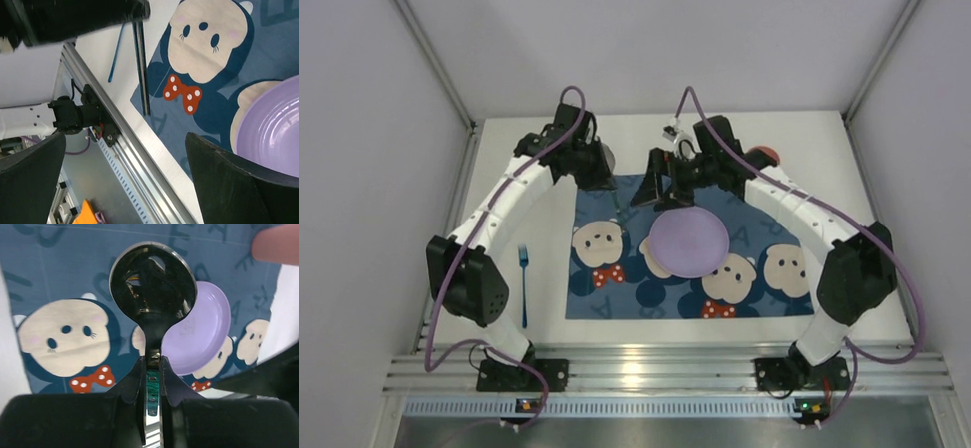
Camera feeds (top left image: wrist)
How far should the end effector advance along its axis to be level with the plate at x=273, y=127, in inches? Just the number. 2.5
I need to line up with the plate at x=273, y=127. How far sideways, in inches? right: 7.1
